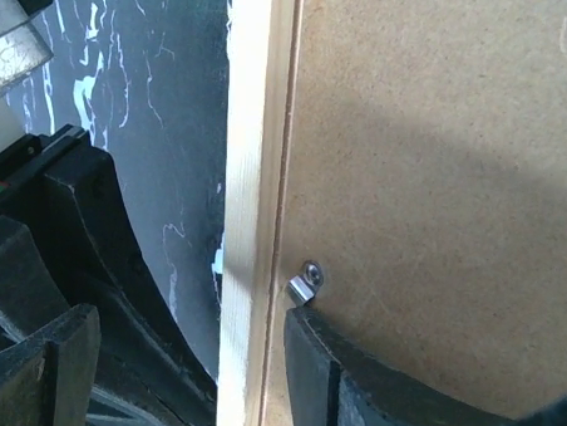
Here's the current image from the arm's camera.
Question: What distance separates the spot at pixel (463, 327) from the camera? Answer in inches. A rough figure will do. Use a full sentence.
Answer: The spot at pixel (463, 327) lies at roughly 4in from the camera.

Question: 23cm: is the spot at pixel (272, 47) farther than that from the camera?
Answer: no

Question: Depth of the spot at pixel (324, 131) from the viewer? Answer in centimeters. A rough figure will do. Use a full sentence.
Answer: Measured from the camera, the spot at pixel (324, 131) is 12cm away.

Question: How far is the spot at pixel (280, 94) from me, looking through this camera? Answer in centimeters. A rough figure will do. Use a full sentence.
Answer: Measured from the camera, the spot at pixel (280, 94) is 12cm away.

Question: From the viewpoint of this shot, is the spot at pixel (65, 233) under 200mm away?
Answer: yes

